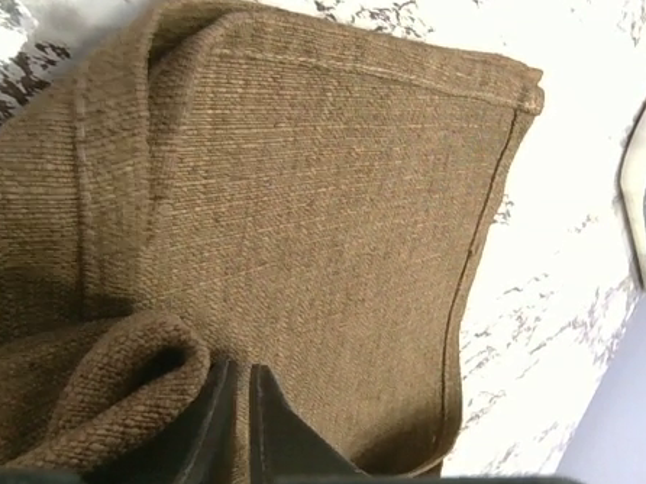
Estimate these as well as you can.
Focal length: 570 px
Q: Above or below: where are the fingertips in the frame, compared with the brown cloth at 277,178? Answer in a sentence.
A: The fingertips appear below the brown cloth at 277,178 in the frame.
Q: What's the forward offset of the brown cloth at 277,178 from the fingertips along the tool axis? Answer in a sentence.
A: The fingertips would come level with the brown cloth at 277,178 after a forward move of 1.1 in.
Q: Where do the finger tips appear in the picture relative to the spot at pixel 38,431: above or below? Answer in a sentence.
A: In the picture, the finger tips are above the spot at pixel 38,431.
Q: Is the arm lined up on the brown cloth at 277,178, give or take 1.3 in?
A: No
